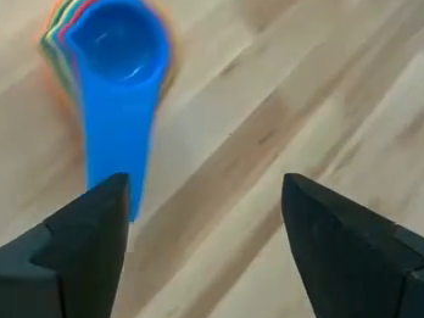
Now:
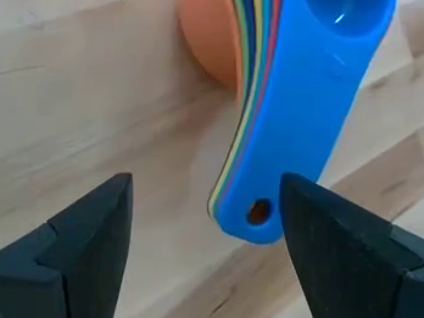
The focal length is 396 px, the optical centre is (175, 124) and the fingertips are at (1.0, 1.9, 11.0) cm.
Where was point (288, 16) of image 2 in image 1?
[89, 88]
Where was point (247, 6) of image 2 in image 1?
[67, 87]
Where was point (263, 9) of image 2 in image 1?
[75, 87]
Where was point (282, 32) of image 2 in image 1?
[88, 98]
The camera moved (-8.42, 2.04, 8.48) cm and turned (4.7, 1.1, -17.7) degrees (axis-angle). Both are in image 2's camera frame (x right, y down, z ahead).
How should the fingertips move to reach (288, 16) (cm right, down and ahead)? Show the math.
Same point in image 1: (89, 88)
Lens distortion: small
Corrected for the turn = (89, 88) rotated by (-4.7, -1.1, 17.7) degrees = (92, 94)
Parallax in x = 92 - 288 = -196 px
Pixels from centre = 92 - 175 = -83 px
Depth = (focal length × move right - pixels from centre × move ahead) / parallax = (396 × (-8.42) - (-83) × 8.48) / (-196) = (-3334.32 - (-703.84)) / (-196) = -2630.48 / (-196) = 13.4 cm
Right of the camera = (x - centre x) × depth / focal length = (288 - 175) × 13.4 / 396 = 3.8 cm
Down from the camera = (y - centre y) × depth / focal length = (16 - 124) × 13.4 / 396 = -3.7 cm
From the fingertips = (right, down, depth) - fingertips = (3.8, -3.7, 13.4) - (1.0, 1.9, 11.0) = (2.8, -5.6, 2.4) cm
Is that point where the fingertips would close? no
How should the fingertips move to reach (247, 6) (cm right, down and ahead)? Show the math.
Same point in image 1: (67, 87)
Lens distortion: small
Corrected for the turn = (67, 87) rotated by (-4.7, -1.1, 17.7) degrees = (71, 87)
Parallax in x = 71 - 247 = -176 px
Pixels from centre = 71 - 175 = -104 px
Depth = (focal length × move right - pixels from centre × move ahead) / parallax = (396 × (-8.42) - (-104) × 8.48) / (-176) = (-3334.32 - (-881.92)) / (-176) = -2452.4 / (-176) = 13.9 cm
Right of the camera = (x - centre x) × depth / focal length = (247 - 175) × 13.9 / 396 = 2.5 cm
Down from the camera = (y - centre y) × depth / focal length = (6 - 124) × 13.9 / 396 = -4.1 cm
From the fingertips = (right, down, depth) - fingertips = (2.5, -4.1, 13.9) - (1.0, 1.9, 11.0) = (1.5, -6.0, 2.9) cm
Is that point where the fingertips would close? no
